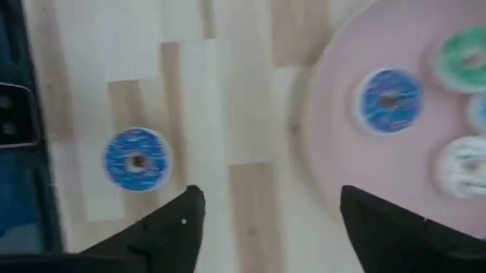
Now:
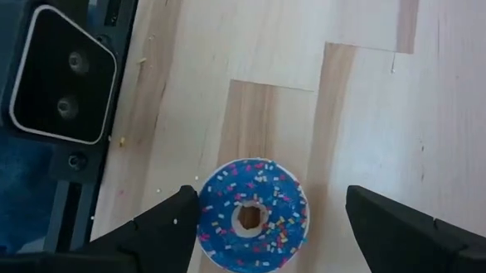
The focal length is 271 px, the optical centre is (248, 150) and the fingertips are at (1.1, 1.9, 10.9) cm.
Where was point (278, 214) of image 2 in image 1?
[148, 155]
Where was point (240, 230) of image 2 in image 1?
[132, 169]
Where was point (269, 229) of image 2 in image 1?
[145, 164]
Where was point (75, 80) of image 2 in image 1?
[6, 112]
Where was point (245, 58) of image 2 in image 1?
[112, 65]
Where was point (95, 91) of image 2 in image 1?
[22, 113]
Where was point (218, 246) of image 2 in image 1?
[121, 179]
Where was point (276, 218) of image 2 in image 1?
[148, 157]
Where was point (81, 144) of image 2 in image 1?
[27, 145]
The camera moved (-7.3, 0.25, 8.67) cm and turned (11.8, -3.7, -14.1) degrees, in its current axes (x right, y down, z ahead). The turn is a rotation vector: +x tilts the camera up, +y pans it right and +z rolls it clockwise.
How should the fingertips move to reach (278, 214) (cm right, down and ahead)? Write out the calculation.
Same point in image 1: (148, 155)
Lens distortion: small
Corrected for the turn = (148, 155) rotated by (-11.8, 3.7, 14.1) degrees = (161, 188)
Disparity in x = 161 - 278 = -117 px
Pixels from centre = 161 - 248 = -87 px
Depth = (focal length × move right - pixels from centre × move ahead) / disparity = (271 × (-7.3) - (-87) × 8.67) / (-117) = (-1978.3 - (-754.29)) / (-117) = -1224.01 / (-117) = 10.5 cm
Right of the camera = (x - centre x) × depth / focal length = (278 - 248) × 10.5 / 271 = 1.2 cm
Down from the camera = (y - centre y) × depth / focal length = (214 - 150) × 10.5 / 271 = 2.5 cm
Offset = (right, down, depth) - fingertips = (1.2, 2.5, 10.5) - (1.1, 1.9, 10.9) = (0.1, 0.6, -0.4) cm
Would closing now pinch that exact spot? yes
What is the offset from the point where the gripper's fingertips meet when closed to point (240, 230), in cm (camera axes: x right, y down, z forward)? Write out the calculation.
Same point in image 1: (132, 169)
Lens distortion: small
Corrected for the turn = (132, 169) rotated by (-11.8, 3.7, 14.1) degrees = (142, 198)
Disparity in x = 142 - 240 = -98 px
Pixels from centre = 142 - 248 = -106 px
Depth = (focal length × move right - pixels from centre × move ahead) / disparity = (271 × (-7.3) - (-106) × 8.67) / (-98) = (-1978.3 - (-919.02)) / (-98) = -1059.28 / (-98) = 10.8 cm
Right of the camera = (x - centre x) × depth / focal length = (240 - 248) × 10.8 / 271 = -0.3 cm
Down from the camera = (y - centre y) × depth / focal length = (230 - 150) × 10.8 / 271 = 3.2 cm
Offset = (right, down, depth) - fingertips = (-0.3, 3.2, 10.8) - (1.1, 1.9, 10.9) = (-1.4, 1.3, -0.1) cm
Would closing now pinch that exact spot? maybe
